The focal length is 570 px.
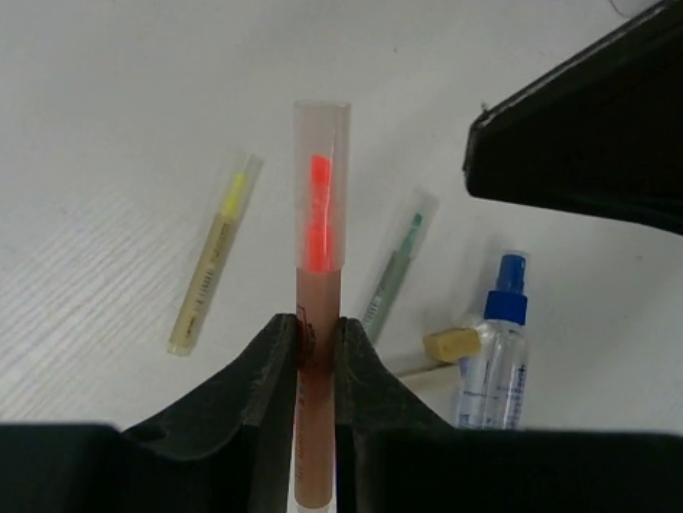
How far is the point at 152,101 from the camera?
323 millimetres

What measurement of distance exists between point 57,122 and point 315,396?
0.256 m

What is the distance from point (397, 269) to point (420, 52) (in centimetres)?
13.4

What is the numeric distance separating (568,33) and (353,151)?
160mm

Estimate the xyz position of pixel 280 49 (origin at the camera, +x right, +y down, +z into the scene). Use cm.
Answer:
(-3.6, -12.3, 33.6)

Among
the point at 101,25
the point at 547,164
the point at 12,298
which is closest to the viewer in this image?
the point at 547,164

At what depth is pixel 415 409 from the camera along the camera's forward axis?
8.6 centimetres

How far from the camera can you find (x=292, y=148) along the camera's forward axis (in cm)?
32.9

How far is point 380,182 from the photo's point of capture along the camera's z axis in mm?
333

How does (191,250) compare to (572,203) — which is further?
(191,250)

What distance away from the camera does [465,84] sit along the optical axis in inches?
13.63

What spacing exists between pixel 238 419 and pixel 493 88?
0.314 metres

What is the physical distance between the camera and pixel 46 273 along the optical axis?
1.001 feet

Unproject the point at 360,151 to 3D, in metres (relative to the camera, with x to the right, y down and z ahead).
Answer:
(0.011, -0.062, 0.334)

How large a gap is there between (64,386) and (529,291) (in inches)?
10.52

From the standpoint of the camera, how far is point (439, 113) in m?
0.342

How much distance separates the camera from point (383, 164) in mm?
334

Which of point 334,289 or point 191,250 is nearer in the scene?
point 334,289

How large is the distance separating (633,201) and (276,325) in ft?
0.266

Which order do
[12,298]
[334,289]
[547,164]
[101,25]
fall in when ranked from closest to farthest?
1. [547,164]
2. [334,289]
3. [12,298]
4. [101,25]

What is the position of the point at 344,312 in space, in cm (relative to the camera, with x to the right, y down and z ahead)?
(0.2, 3.2, 32.1)

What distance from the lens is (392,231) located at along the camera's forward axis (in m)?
0.330
